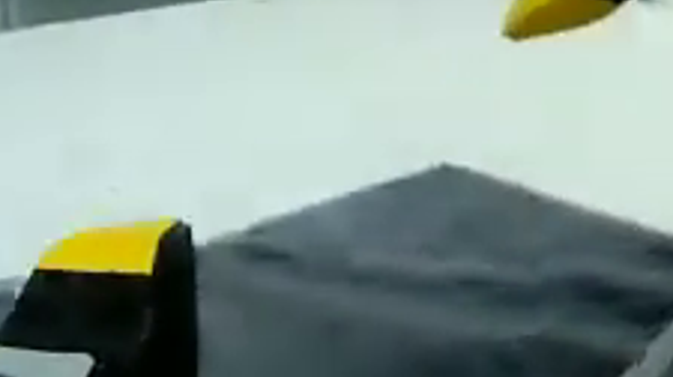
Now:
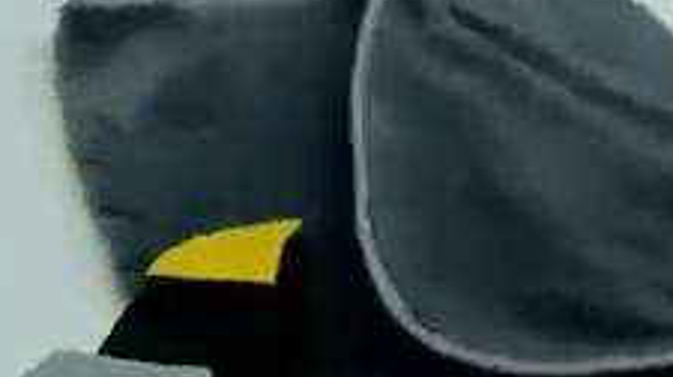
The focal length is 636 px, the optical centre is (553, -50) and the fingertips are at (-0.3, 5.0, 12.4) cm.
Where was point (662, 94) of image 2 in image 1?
[478, 259]
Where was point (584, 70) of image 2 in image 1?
[377, 264]
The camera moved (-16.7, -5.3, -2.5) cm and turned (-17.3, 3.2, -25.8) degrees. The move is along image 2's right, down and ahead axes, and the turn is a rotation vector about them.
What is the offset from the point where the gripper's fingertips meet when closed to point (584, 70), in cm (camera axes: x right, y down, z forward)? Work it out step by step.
Match in image 1: (377, 264)
Lens distortion: too large to triangulate
Estimated depth: about 34.2 cm
Right of the camera = (x - centre x) * depth / focal length = (584 - 553) * 34.2 / 636 = 1.7 cm
Down from the camera = (y - centre y) * depth / focal length = (70 - (-50)) * 34.2 / 636 = 6.5 cm
Offset = (right, down, depth) - fingertips = (1.7, 6.5, 34.2) - (-0.3, 5.0, 12.4) = (2.0, 1.5, 21.8) cm
Would the fingertips close on that exact spot? no
